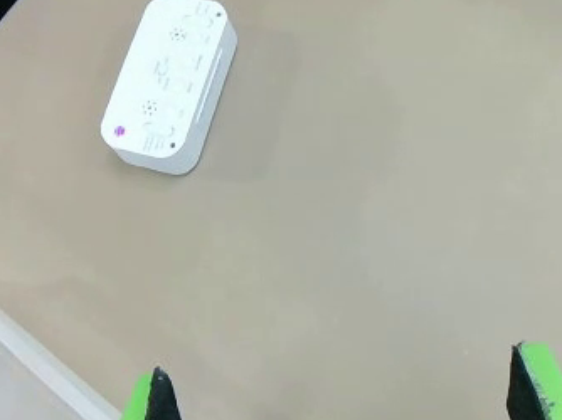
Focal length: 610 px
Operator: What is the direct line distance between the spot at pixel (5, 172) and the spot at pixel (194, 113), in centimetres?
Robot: approx 19.0 cm
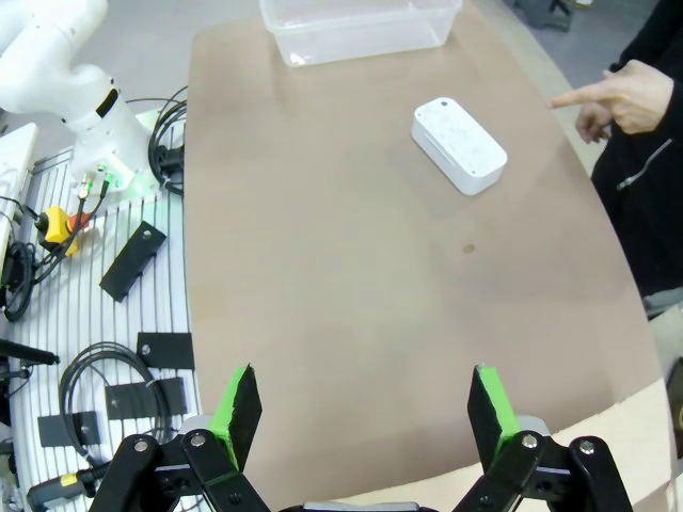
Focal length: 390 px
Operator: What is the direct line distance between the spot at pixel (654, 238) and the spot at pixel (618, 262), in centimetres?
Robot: approx 13.0 cm
